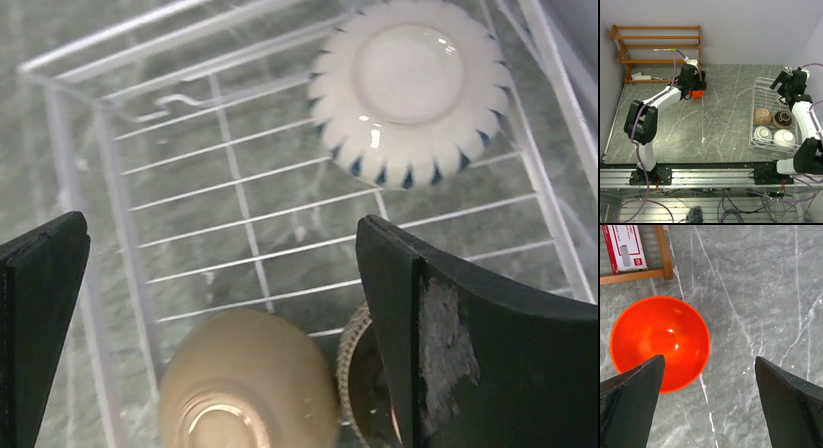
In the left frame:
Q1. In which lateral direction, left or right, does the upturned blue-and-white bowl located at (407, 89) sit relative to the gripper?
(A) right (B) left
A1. (A) right

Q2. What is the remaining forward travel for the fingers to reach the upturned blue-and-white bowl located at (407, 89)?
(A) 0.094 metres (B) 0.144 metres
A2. (A) 0.094 metres

